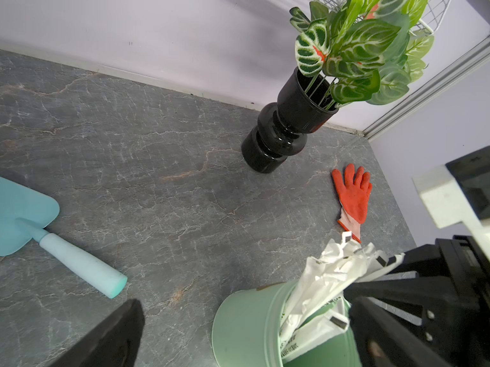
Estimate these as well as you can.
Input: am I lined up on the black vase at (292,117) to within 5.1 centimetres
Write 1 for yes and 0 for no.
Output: 0
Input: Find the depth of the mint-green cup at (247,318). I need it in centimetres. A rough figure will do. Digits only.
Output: 23
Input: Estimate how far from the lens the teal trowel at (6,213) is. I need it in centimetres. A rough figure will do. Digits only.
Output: 24
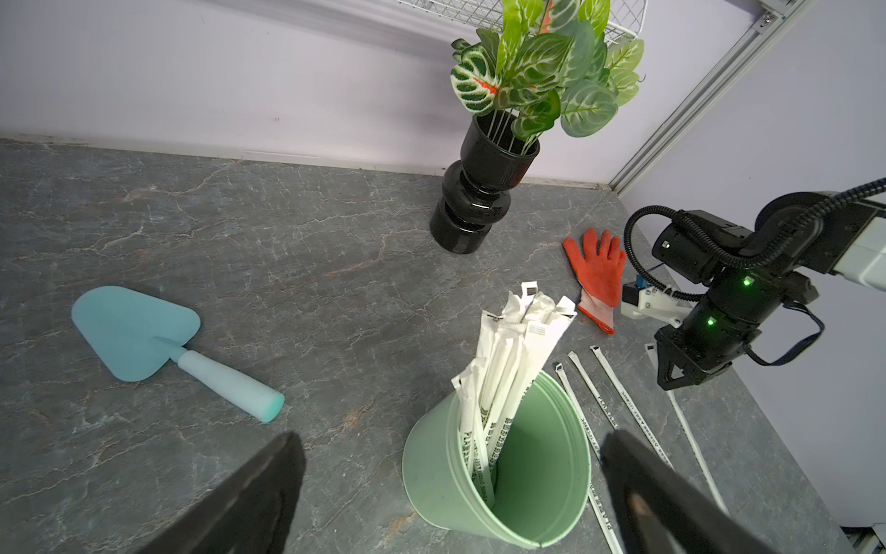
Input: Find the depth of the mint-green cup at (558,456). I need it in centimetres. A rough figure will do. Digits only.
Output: 22
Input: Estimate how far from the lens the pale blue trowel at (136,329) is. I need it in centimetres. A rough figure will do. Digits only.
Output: 29
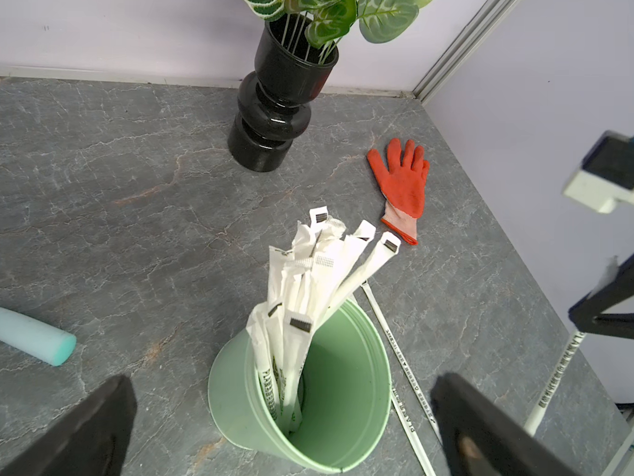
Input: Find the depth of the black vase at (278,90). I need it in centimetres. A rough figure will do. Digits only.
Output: 35
